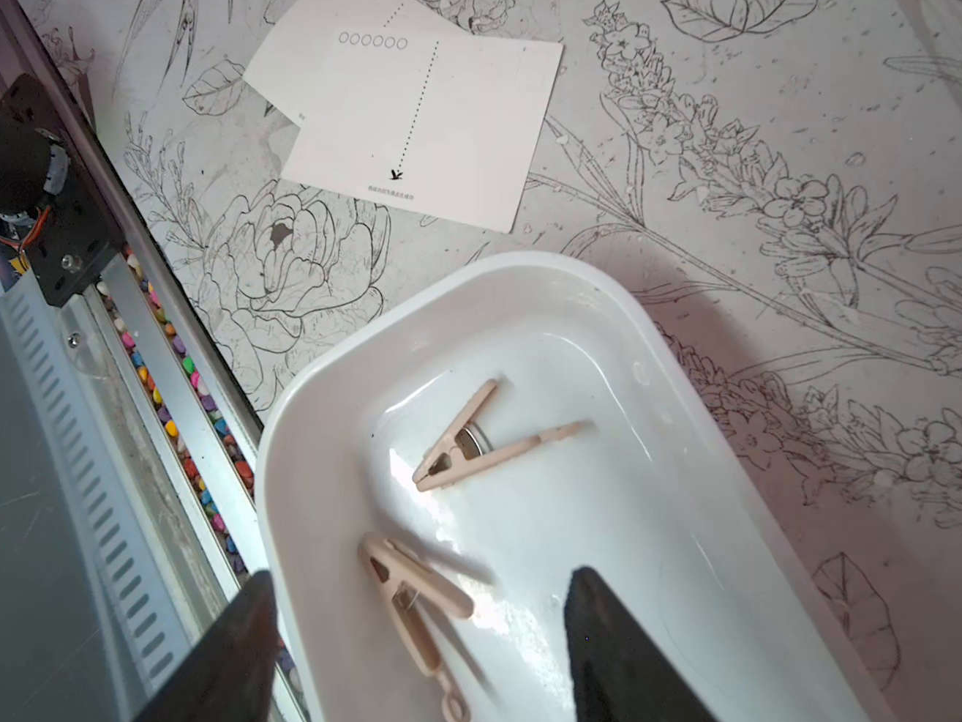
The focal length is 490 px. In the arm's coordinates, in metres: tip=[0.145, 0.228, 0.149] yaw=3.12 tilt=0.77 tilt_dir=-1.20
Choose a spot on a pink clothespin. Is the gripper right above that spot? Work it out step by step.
Pink clothespin: pixel (444, 468)
Spot straight below the gripper: (530, 514)
Error right in the image ≈ -0.040 m
Error up in the image ≈ 0.018 m
Image right, in the arm's axes = (cos(yaw), sin(yaw)) = (cos(3.12), sin(3.12)) = (-1.000, 0.022)
Image up, in the arm's axes = (-sin(yaw), cos(yaw)) = (-0.022, -1.000)
Move = error right × image right + error up × image up = -0.040 × (-1.000, 0.022) + 0.018 × (-0.022, -1.000) = (0.040, -0.019) m
Target = tip + move = (0.145, 0.228) + (0.040, -0.019) = (0.185, 0.209) m
Distance to move = √(0.040² + (-0.019)²) = 0.044 m
Lined up (within 0.02 m)? 0.044 ≥ 0.02, so no
